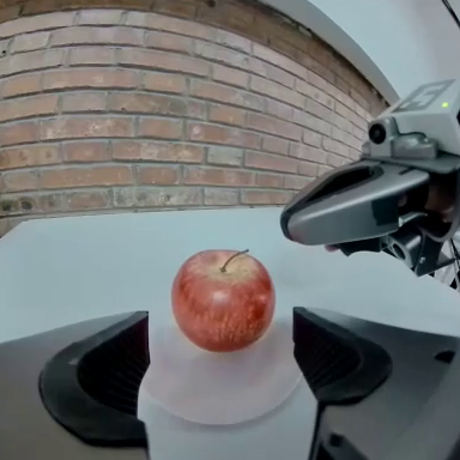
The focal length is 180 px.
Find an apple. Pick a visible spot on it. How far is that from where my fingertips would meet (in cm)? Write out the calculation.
Where the fingertips would meet: pixel (239, 312), depth: about 11.0 cm
Apple: pixel (223, 295), depth: about 10.5 cm
Ahead = object depth - fingertip depth = 10.5 - 11.0 = -0.5 cm
Right of the fingertips: about -1.0 cm
Down from the fingertips: about -1.4 cm
Straight-line distance = sqrt(ahead^2 + right^2 + down^2) = sqrt((-0.5)^2 + (-1.0)^2 + (-1.4)^2) = 1.8 cm
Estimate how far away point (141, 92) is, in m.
0.350
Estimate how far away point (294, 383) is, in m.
0.116
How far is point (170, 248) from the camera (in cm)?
30.6
